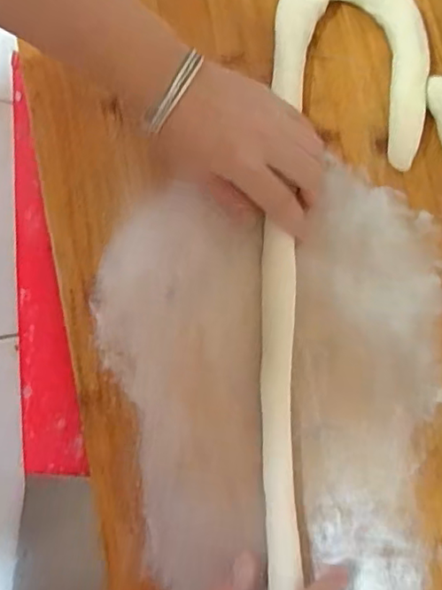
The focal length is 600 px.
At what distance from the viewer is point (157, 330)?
0.423 meters

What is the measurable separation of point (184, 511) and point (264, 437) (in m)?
0.072

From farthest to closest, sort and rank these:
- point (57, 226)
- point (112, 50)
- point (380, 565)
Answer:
point (57, 226), point (380, 565), point (112, 50)

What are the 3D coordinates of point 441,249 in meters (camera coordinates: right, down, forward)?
(0.157, -0.033, 0.417)

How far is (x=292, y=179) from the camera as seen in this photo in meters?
0.379

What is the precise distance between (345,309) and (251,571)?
18.3 centimetres

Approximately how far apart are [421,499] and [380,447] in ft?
0.139

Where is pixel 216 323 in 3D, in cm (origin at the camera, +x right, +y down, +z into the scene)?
(-0.3, 2.0, 42.0)

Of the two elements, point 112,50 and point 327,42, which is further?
point 327,42

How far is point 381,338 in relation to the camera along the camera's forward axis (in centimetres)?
41.8

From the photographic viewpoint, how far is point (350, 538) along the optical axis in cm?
40.2

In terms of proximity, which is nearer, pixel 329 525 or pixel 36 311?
pixel 329 525

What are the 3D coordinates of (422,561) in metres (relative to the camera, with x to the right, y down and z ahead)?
(0.135, 0.177, 0.399)

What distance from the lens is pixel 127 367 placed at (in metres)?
0.421

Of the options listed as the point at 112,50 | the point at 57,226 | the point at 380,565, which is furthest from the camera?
the point at 57,226

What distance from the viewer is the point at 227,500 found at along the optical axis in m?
0.404

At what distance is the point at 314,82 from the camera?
1.438 ft

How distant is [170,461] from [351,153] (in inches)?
9.91

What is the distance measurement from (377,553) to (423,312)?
0.165 m

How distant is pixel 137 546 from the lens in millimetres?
408

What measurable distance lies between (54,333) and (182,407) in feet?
0.372

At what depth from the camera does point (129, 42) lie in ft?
1.119

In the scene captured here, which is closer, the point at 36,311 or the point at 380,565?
the point at 380,565
